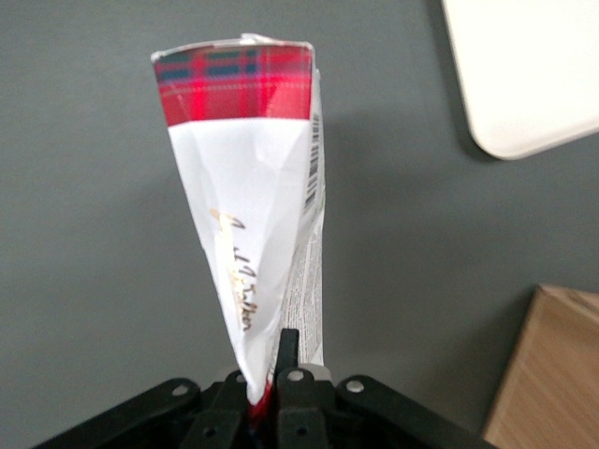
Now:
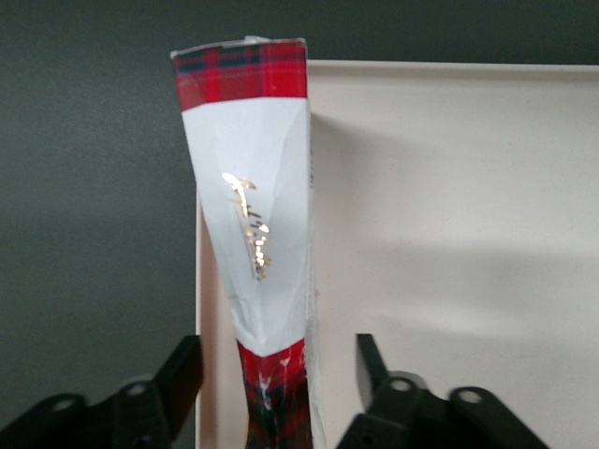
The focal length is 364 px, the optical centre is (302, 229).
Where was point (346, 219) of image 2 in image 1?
out of view
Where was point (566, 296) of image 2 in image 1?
out of view
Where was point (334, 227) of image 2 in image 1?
out of view
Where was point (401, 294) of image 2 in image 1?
out of view
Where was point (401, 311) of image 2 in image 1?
out of view
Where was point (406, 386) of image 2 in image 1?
on the gripper
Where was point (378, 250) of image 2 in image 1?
out of view
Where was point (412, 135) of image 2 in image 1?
out of view
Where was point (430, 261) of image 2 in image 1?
out of view
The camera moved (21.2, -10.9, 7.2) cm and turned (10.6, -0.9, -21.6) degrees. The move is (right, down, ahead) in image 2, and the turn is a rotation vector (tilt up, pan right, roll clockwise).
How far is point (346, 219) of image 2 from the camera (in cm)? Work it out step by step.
Match in image 1: out of view, so can't triangulate
Depth by eye ≈ 21.2 cm
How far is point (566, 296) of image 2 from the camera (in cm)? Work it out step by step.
Match in image 1: out of view, so can't triangulate
Depth by eye ≈ 20.9 cm
